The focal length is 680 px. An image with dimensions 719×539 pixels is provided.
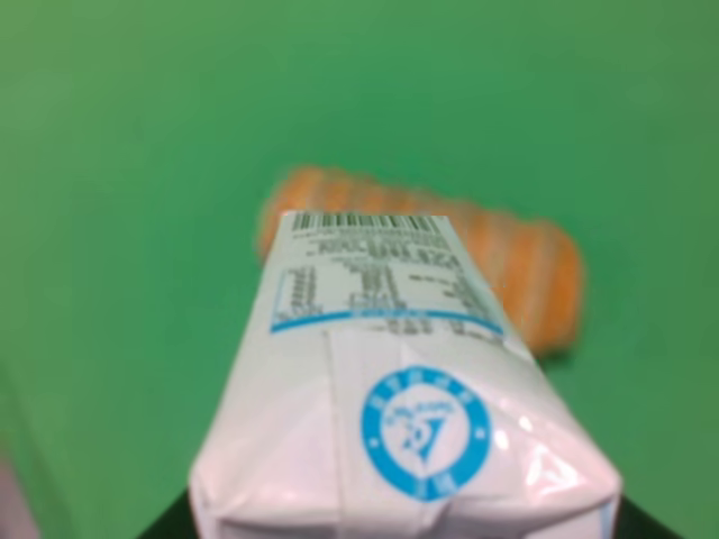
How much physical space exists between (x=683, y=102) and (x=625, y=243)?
2.78 inches

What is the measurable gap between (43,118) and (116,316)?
0.099m

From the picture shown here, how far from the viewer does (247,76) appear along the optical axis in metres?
0.338

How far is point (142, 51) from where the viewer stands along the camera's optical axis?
0.327 metres

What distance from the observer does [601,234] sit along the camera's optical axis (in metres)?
0.325

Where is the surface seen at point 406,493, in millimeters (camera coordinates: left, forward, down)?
(-4, 68, 22)

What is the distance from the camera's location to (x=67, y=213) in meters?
0.334

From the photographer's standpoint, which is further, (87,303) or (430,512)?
(87,303)

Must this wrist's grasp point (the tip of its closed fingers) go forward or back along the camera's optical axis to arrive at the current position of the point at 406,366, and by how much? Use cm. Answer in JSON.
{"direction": "back", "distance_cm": 4.6}

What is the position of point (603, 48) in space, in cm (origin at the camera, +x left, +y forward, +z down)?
(-11.5, 32.8, -10.5)

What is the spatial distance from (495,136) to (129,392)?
0.216 m

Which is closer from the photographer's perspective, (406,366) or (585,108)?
(406,366)

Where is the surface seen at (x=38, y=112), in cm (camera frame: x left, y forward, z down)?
(15.1, 32.3, -7.4)

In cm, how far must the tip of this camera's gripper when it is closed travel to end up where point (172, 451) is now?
24.0

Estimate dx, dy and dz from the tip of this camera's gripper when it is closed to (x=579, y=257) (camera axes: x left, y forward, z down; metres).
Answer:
(-0.093, 0.182, -0.036)

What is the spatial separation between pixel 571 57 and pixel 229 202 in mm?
179

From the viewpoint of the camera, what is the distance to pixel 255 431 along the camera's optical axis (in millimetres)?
72

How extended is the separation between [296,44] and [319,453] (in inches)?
11.85

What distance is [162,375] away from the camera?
33.6 cm

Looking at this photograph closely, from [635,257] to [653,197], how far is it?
0.097 ft

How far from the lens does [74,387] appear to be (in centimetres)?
33.3

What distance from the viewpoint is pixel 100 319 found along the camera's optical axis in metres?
0.335

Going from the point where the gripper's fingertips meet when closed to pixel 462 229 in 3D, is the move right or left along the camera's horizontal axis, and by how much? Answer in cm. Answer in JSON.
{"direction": "right", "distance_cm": 4.1}

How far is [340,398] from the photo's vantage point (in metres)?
0.072

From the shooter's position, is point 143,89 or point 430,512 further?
point 143,89
